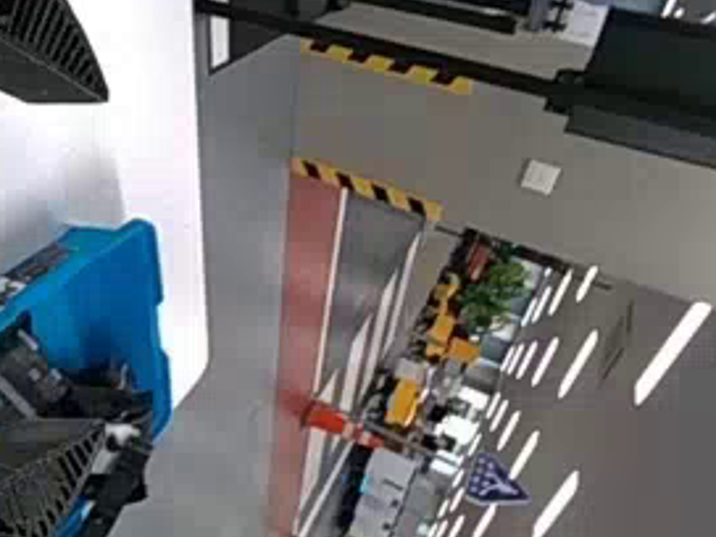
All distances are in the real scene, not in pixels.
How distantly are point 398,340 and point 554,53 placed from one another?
661.4cm

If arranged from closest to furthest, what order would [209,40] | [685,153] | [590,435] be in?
[685,153] < [209,40] < [590,435]

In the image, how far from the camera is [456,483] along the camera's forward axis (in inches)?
339.87

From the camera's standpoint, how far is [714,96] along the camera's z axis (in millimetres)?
1425

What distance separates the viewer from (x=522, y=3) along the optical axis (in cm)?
228.5

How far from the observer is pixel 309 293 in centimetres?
396.3

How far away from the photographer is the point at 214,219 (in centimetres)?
236.7

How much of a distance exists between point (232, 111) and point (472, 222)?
118.7cm

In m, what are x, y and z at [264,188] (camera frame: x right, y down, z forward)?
(-0.454, -0.387, 2.715)

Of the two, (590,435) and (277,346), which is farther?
(590,435)

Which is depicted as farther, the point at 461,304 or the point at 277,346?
the point at 461,304

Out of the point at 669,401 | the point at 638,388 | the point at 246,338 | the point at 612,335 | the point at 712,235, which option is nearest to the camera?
the point at 712,235

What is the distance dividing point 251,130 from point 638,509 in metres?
3.918

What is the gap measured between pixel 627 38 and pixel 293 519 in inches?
237.55

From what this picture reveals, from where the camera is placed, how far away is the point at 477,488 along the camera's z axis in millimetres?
4631

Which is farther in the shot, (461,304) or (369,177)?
(461,304)

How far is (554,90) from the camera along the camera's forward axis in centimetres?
149.3

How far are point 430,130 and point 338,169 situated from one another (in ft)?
1.694

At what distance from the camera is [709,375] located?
13.521 ft

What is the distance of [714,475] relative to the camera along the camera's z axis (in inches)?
140.55

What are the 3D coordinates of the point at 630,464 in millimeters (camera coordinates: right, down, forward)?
(2168, 1574, 4751)

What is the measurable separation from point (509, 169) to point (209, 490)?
8.580ft

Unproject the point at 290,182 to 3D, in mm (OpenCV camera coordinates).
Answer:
(-361, -455, 3001)
